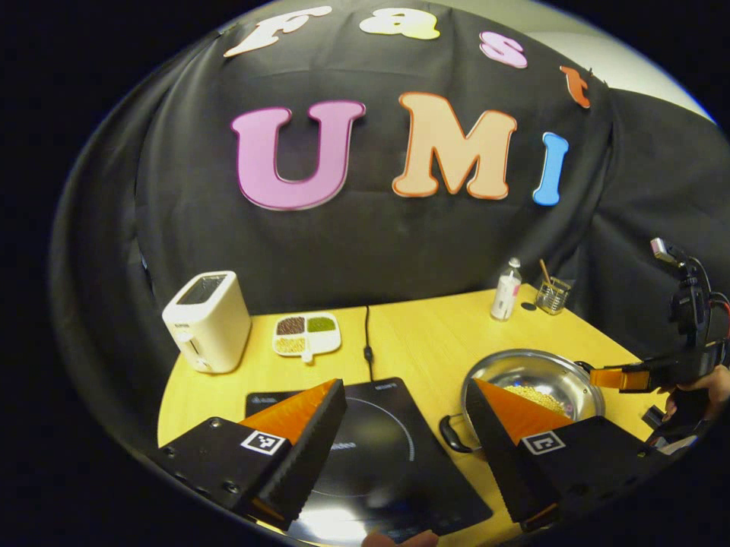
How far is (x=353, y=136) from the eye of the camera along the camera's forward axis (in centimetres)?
45.0

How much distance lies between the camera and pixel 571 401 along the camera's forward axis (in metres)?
0.238

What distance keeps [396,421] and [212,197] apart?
627 mm

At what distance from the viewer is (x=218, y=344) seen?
0.377 meters

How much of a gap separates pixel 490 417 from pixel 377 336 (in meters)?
0.443

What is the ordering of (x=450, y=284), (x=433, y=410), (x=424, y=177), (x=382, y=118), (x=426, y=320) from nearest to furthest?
(x=433, y=410)
(x=382, y=118)
(x=424, y=177)
(x=426, y=320)
(x=450, y=284)

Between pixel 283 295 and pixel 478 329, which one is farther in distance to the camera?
pixel 283 295

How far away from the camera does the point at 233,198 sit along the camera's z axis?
0.485 meters

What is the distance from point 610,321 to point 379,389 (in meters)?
0.957

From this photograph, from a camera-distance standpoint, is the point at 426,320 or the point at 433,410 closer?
the point at 433,410

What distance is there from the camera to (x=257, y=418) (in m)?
0.090

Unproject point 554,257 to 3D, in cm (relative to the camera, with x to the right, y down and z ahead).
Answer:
(69.3, -7.5, 69.7)

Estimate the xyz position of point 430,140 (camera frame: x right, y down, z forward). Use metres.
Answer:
(0.134, -0.344, 0.461)

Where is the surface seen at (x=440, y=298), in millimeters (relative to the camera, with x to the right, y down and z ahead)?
(218, 82, 677)

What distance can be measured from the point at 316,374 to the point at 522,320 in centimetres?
54.2

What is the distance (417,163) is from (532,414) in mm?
549

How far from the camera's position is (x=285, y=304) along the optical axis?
62.8 cm

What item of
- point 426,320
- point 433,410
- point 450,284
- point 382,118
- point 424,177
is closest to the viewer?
point 433,410

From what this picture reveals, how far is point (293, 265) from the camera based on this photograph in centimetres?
58.2

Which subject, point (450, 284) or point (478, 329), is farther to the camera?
point (450, 284)

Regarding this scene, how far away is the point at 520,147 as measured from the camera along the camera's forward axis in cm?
48.5

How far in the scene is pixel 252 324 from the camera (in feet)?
1.832

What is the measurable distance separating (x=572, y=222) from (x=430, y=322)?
68.8 centimetres
